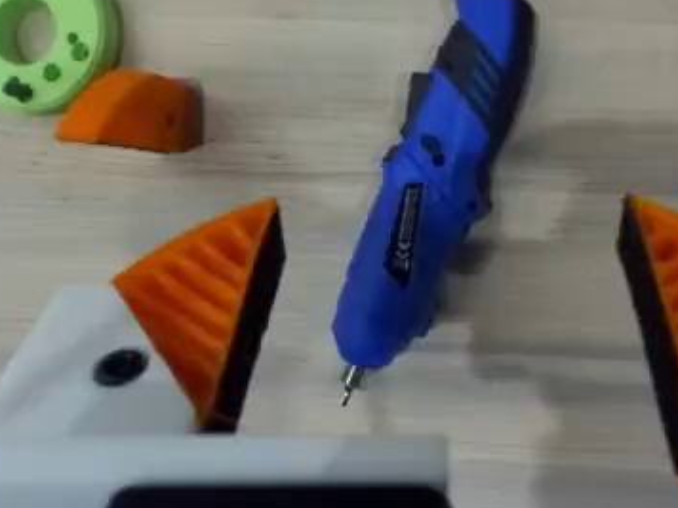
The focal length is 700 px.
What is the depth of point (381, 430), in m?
0.379
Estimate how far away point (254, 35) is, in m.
0.386
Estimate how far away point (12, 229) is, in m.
0.396
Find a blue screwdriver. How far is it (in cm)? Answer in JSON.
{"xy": [431, 202], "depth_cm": 33.6}
